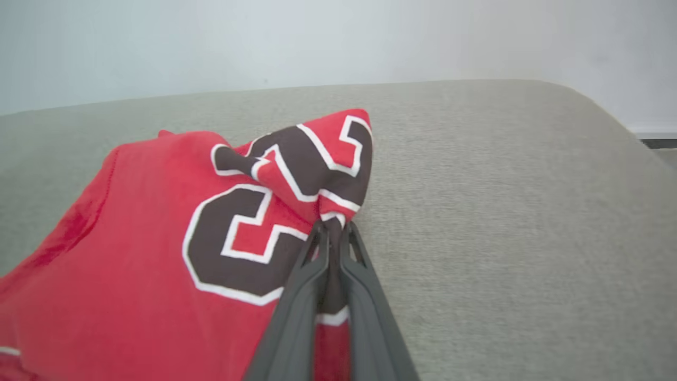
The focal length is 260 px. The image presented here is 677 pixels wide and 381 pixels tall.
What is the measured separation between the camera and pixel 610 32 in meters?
0.51

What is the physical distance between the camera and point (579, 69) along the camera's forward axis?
56.8cm

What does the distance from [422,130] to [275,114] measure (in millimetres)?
155

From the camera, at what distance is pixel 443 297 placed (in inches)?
5.47

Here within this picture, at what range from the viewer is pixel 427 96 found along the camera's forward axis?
0.983ft

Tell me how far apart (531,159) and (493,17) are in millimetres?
452

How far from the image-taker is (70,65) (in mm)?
571

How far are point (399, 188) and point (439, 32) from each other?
48.9cm

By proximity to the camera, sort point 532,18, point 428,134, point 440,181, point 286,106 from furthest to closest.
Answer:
point 532,18
point 286,106
point 428,134
point 440,181

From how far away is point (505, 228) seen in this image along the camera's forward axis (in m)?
0.17

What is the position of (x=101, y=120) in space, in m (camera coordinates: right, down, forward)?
(-0.293, -0.086, 0.315)

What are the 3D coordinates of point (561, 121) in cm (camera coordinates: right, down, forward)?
(22.4, -6.7, 25.1)

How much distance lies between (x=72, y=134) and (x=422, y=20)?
594mm

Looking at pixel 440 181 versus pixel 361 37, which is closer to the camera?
pixel 440 181

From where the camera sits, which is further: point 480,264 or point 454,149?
point 454,149

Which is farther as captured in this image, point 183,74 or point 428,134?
point 183,74

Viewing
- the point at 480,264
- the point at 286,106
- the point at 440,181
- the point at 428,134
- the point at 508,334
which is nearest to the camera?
the point at 508,334

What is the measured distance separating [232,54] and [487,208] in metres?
0.59

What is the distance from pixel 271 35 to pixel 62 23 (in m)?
0.44

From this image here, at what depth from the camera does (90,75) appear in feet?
1.94

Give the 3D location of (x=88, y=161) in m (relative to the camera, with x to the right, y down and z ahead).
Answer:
(-0.243, -0.027, 0.246)

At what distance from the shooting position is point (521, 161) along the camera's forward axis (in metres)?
0.21

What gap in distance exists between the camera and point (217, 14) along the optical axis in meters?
0.50
